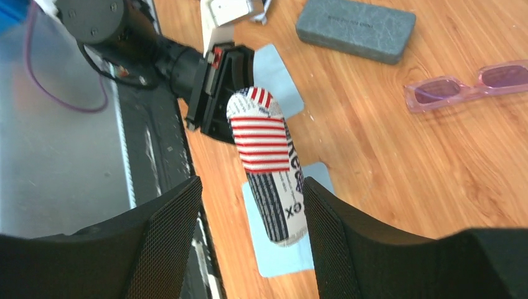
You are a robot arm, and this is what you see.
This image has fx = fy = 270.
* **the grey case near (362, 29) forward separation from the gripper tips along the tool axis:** 29.3 cm
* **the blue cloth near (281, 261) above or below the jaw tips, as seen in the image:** below
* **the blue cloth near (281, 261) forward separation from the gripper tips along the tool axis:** 4.2 cm
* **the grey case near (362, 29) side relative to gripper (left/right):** right
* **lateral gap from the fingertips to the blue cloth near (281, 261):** 3.4 cm to the right
